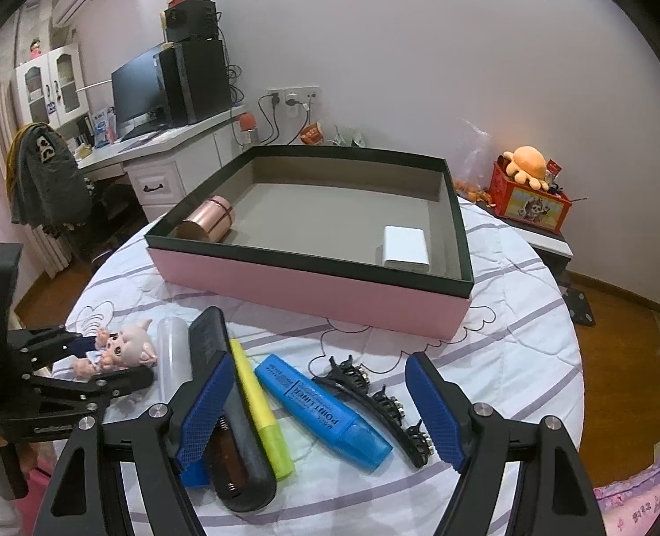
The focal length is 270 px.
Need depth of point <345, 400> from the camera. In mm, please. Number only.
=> 160
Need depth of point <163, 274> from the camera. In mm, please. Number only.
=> 245
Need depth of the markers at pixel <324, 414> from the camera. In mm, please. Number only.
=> 144
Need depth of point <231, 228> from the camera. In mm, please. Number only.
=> 307
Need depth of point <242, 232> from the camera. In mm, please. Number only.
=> 301
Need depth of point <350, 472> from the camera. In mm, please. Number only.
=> 125
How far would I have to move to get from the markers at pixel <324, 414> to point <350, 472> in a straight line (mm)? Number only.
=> 40
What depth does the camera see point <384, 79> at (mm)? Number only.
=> 895
